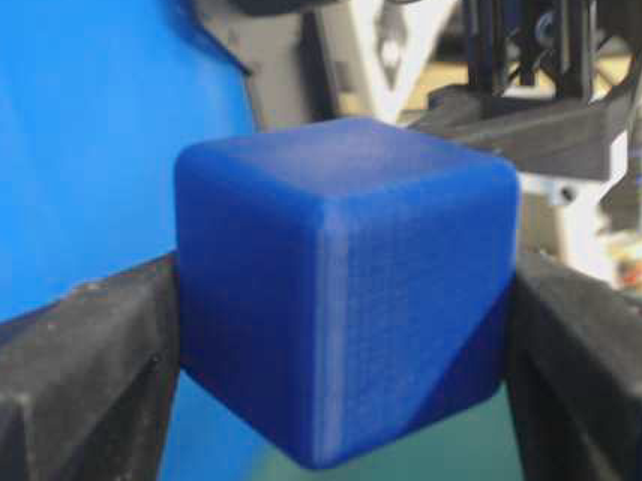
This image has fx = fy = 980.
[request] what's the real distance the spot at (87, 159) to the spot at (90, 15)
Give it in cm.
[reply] They're about 8.4 centimeters apart.
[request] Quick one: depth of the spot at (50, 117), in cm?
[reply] The camera is 53.6 centimeters from the spot at (50, 117).
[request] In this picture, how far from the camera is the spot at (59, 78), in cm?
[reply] It's 54.3 centimeters away.
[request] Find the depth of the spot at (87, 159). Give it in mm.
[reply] Its depth is about 567 millimeters.
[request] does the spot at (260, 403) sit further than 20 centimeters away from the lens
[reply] Nope
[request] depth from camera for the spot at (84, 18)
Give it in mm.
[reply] Approximately 564 millimeters.
